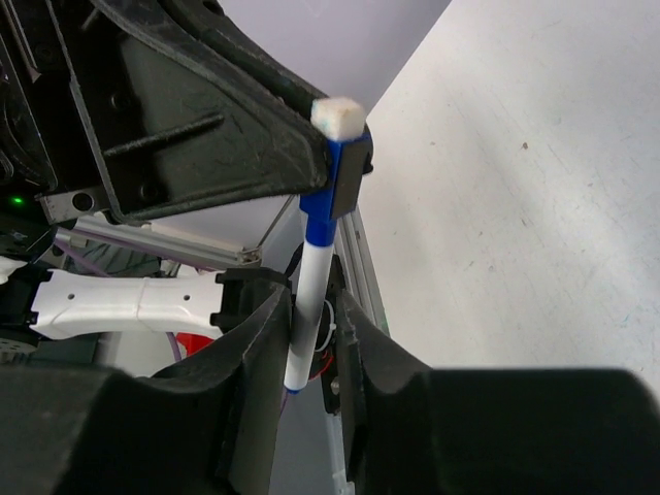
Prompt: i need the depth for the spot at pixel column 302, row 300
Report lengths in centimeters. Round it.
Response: Estimated at 13 cm.

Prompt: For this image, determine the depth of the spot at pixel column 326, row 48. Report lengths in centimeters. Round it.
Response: Roughly 56 cm from the viewpoint.

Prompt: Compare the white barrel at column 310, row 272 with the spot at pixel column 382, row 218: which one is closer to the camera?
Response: The white barrel at column 310, row 272, by the look of it.

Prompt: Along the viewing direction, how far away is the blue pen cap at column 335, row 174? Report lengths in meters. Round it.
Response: 0.10 m.

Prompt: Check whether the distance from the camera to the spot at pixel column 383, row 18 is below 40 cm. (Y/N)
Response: N

